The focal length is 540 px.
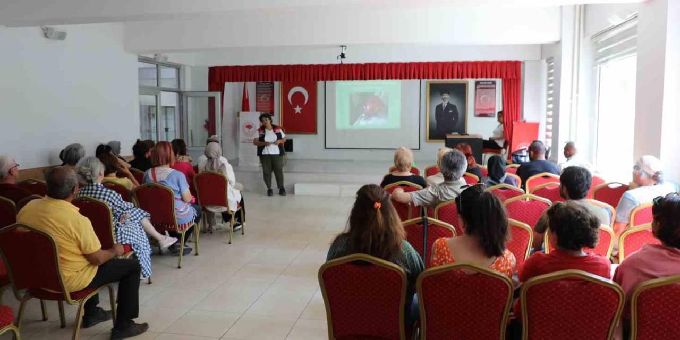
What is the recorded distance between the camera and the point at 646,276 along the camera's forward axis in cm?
227

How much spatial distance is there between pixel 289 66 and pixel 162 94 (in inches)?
112

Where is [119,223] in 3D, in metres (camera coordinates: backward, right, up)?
(-3.88, -1.60, -0.39)

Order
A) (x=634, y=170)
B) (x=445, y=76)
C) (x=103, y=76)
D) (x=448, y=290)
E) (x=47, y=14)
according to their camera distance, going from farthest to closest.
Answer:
(x=445, y=76) > (x=103, y=76) > (x=47, y=14) > (x=634, y=170) > (x=448, y=290)

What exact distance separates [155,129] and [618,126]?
8.43m

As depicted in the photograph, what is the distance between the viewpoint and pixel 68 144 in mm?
7977

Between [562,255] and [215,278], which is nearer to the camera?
[562,255]

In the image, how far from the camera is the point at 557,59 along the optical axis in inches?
321

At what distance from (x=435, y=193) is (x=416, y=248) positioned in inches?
40.4

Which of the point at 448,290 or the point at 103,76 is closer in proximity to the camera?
the point at 448,290

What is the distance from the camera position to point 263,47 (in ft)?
29.0

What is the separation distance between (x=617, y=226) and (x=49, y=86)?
24.2 ft

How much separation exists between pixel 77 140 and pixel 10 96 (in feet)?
4.51

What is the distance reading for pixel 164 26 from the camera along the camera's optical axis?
9.05 m

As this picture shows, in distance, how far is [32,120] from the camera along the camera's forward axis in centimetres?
732

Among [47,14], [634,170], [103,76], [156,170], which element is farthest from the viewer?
[103,76]

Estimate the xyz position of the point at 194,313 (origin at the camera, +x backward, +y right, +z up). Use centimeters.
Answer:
(-386, -105, -103)

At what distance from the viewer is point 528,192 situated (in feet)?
16.7

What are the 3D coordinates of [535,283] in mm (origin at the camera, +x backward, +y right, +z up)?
(-2098, 765, -445)

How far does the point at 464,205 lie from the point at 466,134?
9.90 meters

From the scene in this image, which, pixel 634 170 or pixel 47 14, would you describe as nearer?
pixel 634 170

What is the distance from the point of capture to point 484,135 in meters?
13.2

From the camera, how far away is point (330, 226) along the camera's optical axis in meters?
7.04
